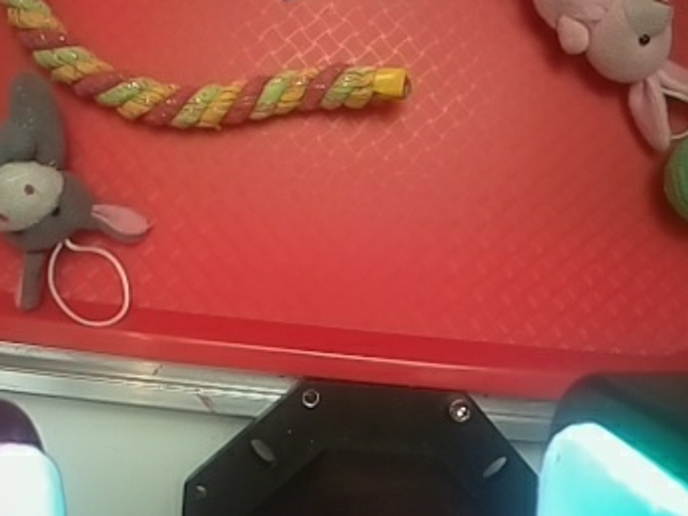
Prompt: If I'm looking through this camera, how far away is pixel (195,432), in millimeters? Leave out the unit.
Response: 286

Prompt: Where in the image can you see a red tray?
Response: (273,284)

Prompt: How much distance lies between pixel (550,290) and pixel (478,59), point to point, in millimeters? Leave out the unit.
Response: 105

Prompt: Could you estimate how far the pink plush is from the camera, in millimeters? Leave out the unit.
Response: 266

Prompt: At which pixel can you see the grey plush animal, and how far away, in millimeters?
Response: (17,177), 236 mm

